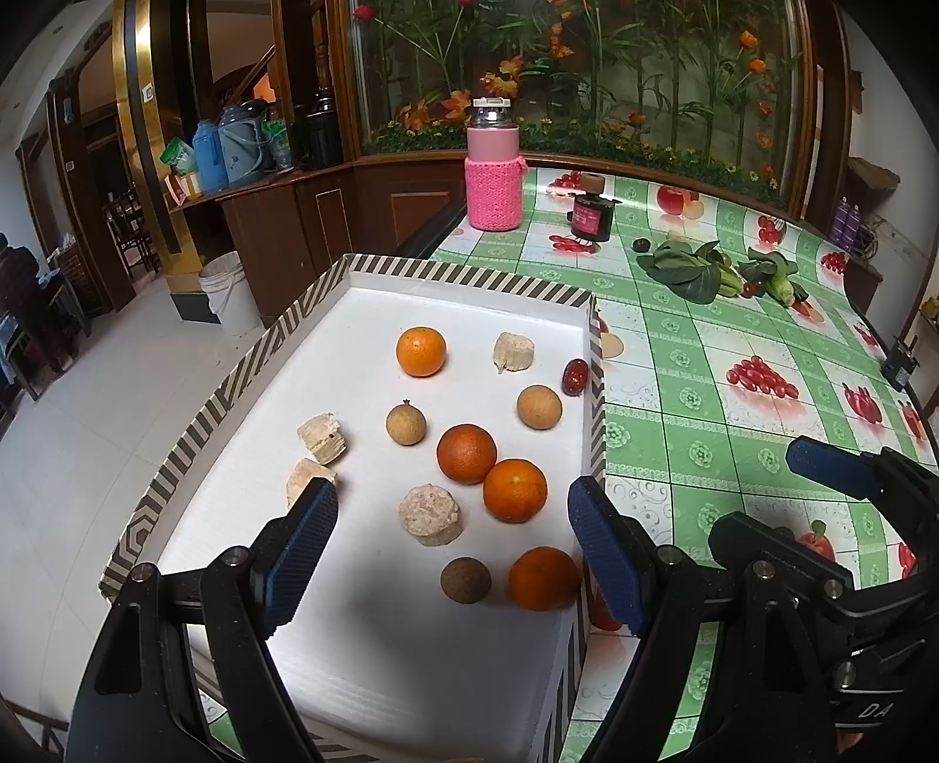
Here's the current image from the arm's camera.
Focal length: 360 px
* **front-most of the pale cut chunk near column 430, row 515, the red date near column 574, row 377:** pale cut chunk
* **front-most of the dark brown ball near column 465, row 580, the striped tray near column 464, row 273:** dark brown ball
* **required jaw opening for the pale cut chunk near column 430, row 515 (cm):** 3.2
